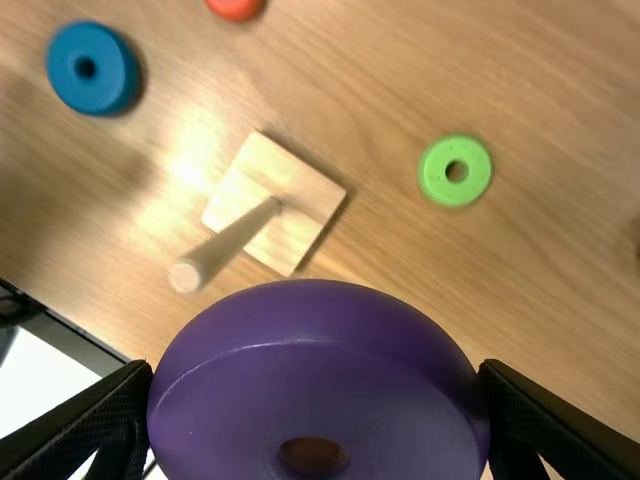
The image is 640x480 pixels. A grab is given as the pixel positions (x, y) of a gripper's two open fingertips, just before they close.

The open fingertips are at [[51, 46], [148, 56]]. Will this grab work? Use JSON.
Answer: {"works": true}

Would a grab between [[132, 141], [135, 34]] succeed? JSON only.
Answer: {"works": false, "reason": "slips"}

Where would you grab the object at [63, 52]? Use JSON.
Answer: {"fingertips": [[91, 128], [108, 12]]}

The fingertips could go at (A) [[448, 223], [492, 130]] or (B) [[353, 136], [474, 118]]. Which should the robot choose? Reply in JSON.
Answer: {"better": "A", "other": "slips"}

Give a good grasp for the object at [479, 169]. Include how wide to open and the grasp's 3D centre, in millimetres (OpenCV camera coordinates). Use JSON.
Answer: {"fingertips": [[437, 216], [463, 122]], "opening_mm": 72, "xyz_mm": [104, -54, 295]}

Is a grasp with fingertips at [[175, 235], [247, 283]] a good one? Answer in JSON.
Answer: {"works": true}

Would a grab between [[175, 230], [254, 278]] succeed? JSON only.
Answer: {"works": true}

